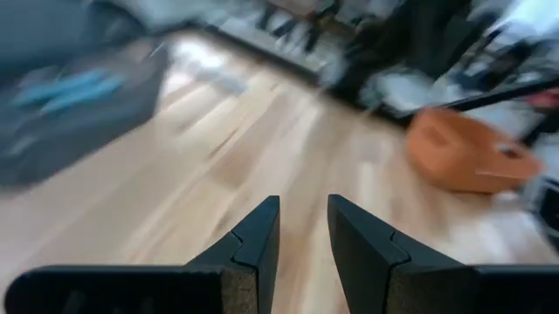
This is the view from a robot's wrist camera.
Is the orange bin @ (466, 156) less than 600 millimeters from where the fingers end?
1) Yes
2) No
1
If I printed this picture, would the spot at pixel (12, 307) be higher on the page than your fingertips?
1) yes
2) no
2
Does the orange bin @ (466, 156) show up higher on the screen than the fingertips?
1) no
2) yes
2
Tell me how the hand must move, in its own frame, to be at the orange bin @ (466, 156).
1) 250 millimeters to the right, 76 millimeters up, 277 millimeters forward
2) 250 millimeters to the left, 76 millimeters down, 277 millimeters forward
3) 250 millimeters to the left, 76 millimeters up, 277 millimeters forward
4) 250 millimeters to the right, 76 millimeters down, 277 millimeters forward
4
